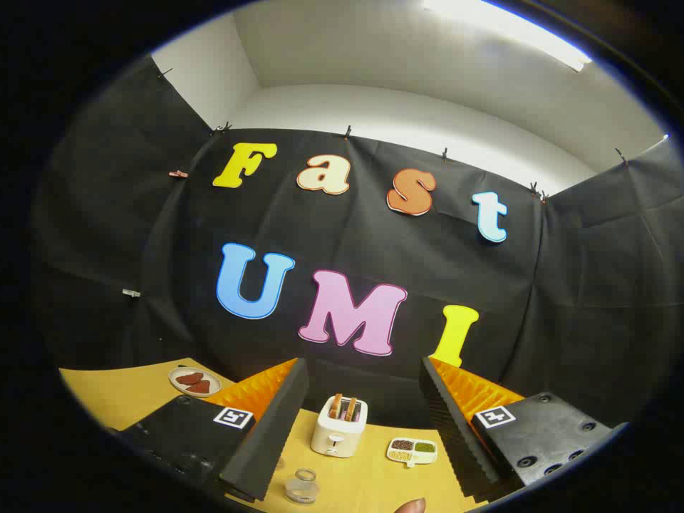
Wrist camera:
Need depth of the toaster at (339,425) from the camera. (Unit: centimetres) approx. 42.4 cm
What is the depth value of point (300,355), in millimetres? approx. 774 mm
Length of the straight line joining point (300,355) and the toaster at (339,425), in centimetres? approx. 38.1 cm
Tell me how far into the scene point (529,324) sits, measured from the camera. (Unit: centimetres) approx. 70.6 cm
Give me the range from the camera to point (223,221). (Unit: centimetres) approx. 95.2 cm
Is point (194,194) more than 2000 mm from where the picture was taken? no
